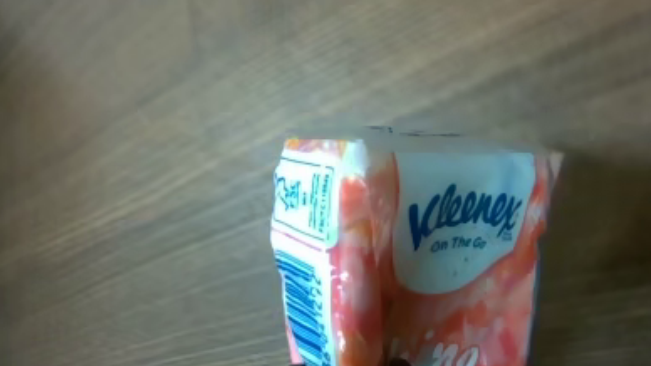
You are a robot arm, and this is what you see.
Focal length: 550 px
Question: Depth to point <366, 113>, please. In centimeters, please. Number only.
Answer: 16.7

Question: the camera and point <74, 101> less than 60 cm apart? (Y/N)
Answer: Y.

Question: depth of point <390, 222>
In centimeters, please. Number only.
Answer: 8.1

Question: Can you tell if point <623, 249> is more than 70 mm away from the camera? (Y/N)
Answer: Y.

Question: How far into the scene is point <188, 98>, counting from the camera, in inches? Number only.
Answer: 8.8

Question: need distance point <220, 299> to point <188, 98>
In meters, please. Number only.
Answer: 0.082

